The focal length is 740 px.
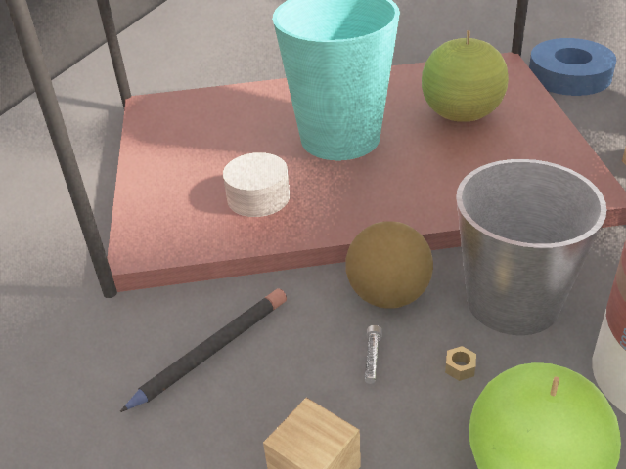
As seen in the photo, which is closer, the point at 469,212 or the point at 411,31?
the point at 469,212

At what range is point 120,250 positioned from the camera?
0.488 meters

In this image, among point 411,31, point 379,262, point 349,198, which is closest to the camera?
point 379,262

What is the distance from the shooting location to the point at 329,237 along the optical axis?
48.6cm

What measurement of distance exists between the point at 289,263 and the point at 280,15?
0.179 metres

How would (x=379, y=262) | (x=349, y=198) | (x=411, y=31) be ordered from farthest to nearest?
(x=411, y=31) → (x=349, y=198) → (x=379, y=262)

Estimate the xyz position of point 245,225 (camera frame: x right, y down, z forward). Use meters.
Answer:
(-0.046, -0.006, 0.501)

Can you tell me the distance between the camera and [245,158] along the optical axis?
20.51 inches

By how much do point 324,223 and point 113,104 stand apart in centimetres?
27.7

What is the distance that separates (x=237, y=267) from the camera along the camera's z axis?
47.9cm

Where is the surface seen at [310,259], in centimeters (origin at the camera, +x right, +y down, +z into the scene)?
(-0.2, 1.6, 48.4)

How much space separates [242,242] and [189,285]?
44 millimetres

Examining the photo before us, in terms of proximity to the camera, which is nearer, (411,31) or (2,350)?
(2,350)

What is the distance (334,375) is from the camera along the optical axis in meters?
0.417

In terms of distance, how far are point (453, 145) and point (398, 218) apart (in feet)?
0.323

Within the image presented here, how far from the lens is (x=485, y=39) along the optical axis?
726 mm

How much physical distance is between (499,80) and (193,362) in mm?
307

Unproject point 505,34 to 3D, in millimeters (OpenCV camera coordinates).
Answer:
(190, -198, 732)

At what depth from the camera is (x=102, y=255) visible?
454mm

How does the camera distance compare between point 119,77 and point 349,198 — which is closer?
point 349,198

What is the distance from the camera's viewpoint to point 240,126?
23.57 inches

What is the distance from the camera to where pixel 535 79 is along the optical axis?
63.0 cm

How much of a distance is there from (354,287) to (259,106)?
23.9 cm
